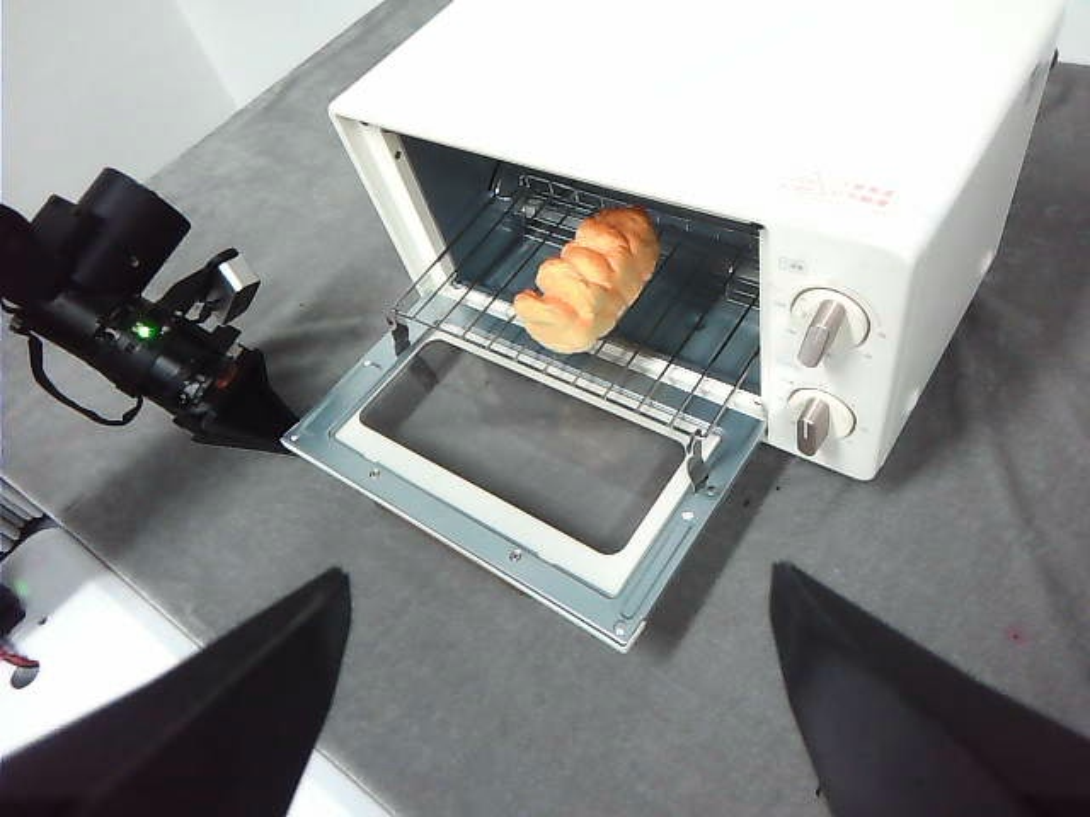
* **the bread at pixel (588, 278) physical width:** 5.3 centimetres
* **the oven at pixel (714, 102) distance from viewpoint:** 39.6 centimetres
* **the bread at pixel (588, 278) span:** 10.6 centimetres
